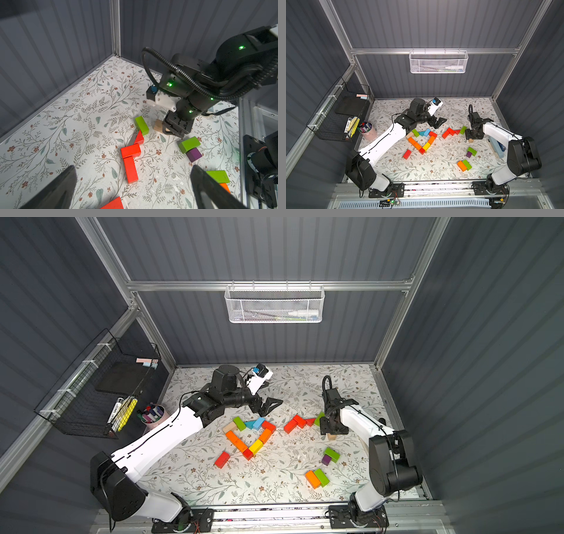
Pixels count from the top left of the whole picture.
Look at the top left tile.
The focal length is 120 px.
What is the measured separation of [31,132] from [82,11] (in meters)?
0.476

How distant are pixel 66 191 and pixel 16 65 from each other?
18.14 inches

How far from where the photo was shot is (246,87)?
0.617 ft

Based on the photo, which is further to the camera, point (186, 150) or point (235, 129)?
point (235, 129)

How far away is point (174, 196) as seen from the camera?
0.330 metres

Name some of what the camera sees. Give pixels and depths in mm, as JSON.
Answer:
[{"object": "red brick", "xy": [130, 171], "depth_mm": 327}]

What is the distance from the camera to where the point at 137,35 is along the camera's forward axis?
2.123 feet

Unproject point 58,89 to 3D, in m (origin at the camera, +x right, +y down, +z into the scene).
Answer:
(-0.369, -0.062, 0.515)

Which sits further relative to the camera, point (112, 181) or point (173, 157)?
point (173, 157)

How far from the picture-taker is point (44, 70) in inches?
16.83

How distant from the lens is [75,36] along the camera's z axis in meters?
0.488

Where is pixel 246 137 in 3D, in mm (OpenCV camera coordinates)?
(398, 116, 459)

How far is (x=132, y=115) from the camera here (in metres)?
0.474

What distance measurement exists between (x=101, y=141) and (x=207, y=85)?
345mm

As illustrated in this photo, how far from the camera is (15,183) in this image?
299mm

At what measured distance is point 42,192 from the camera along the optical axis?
0.208 ft

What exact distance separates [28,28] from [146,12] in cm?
47.3

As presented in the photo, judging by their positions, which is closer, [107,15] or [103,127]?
[103,127]
